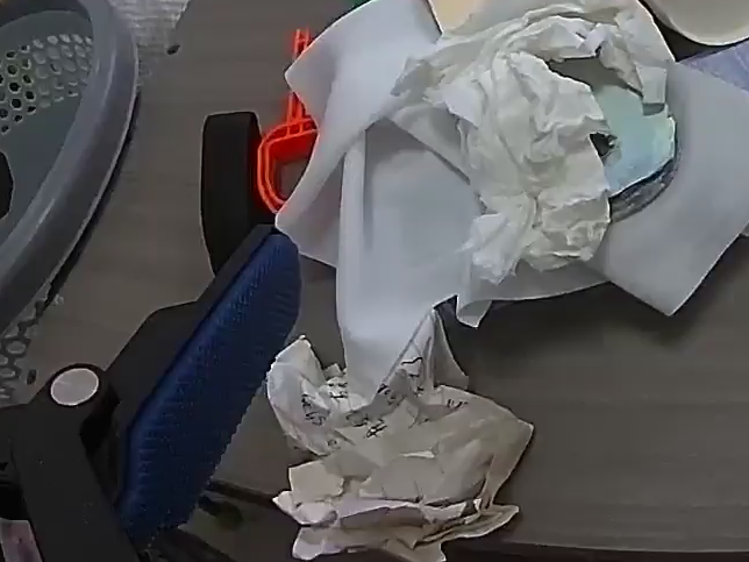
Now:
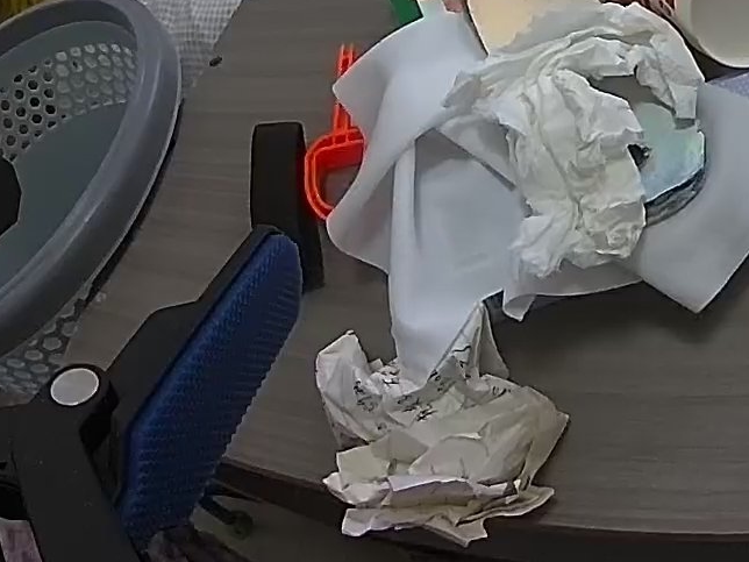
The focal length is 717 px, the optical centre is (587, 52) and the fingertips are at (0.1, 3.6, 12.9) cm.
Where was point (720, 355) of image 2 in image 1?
[696, 358]
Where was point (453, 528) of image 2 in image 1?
[409, 552]
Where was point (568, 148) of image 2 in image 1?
[523, 139]
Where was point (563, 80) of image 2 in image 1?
[518, 64]
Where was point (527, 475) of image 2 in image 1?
[488, 492]
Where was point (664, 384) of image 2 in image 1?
[636, 390]
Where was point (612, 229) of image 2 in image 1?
[571, 228]
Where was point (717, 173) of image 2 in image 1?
[688, 163]
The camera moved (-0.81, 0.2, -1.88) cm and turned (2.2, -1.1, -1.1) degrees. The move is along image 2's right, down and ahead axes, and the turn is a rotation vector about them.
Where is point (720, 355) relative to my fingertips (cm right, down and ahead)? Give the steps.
Match in image 1: (696, 358)
Lens distortion: large, but it mostly cancels out here
Without the rotation = (696, 358) rotated by (-2.2, 1.1, 1.1) degrees = (706, 394)
Parallax in y = 394 − 355 = 39 px
Pixels from centre = 394 − 52 = 342 px
Depth = (focal length × move down − pixels from centre × move ahead) ÷ parallax = (717 × 0.2 − 342 × (-1.88)) ÷ 39 = (143.4 − (-642.96)) ÷ 39 = 786.36 ÷ 39 = 20.2 cm
Right of the camera ≈ 4.0 cm
Down from the camera ≈ 9.2 cm
Offset = (right, down, depth) − fingertips = (4.0, 9.2, 20.2) − (0.1, 3.6, 12.9) = (3.9, 5.6, 7.3) cm
If I closed now, would that point be between the fingertips? no
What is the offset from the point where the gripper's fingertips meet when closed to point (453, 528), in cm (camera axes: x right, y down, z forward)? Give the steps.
Match in image 1: (409, 552)
Lens distortion: too large to triangulate
Estimated depth ≈ 15.6 cm
Right of the camera ≈ -3.5 cm
Down from the camera ≈ 12.5 cm
Offset = (right, down, depth) − fingertips = (-3.5, 12.5, 15.6) − (0.1, 3.6, 12.9) = (-3.6, 8.9, 2.7) cm
If I closed now, would that point be between the fingertips? no
